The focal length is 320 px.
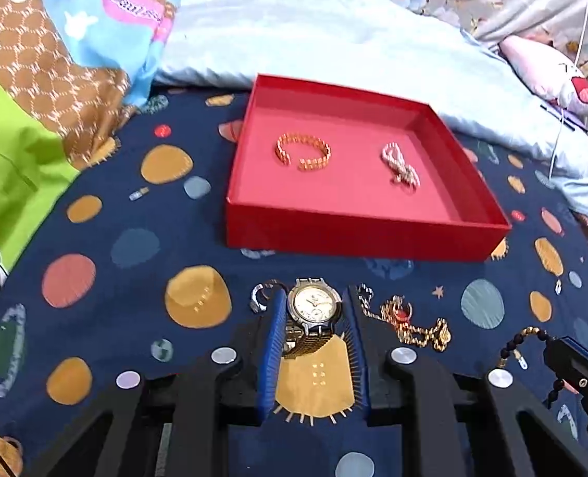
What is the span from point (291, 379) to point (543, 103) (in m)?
1.082

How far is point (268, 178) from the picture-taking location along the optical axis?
303mm

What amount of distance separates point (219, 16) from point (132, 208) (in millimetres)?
549

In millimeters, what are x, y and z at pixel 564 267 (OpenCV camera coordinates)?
(331, 44, 290)

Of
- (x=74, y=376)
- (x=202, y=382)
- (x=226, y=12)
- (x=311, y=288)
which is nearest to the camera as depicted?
(x=202, y=382)

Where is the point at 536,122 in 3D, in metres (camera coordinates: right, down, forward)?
(0.560, -0.258, 0.547)

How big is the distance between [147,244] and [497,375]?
240 millimetres

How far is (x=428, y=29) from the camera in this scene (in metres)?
0.858

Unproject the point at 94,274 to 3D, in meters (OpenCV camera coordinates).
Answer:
(-0.151, 0.030, 0.207)

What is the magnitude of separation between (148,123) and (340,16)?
723mm

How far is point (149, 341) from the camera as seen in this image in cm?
18.6

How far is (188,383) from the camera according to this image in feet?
0.213

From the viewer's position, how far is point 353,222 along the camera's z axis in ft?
0.727

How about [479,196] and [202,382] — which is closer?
[202,382]

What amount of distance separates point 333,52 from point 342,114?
0.644 feet

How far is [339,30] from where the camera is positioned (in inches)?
24.99

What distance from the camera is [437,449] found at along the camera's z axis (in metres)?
0.044

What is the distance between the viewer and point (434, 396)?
2.28 inches

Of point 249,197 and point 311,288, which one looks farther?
point 249,197

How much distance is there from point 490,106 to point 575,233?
1.020 ft

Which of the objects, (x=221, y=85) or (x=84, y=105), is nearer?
(x=84, y=105)

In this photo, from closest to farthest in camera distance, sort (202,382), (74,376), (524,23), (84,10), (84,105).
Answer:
1. (202,382)
2. (74,376)
3. (84,105)
4. (84,10)
5. (524,23)

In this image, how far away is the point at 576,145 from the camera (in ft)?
1.764
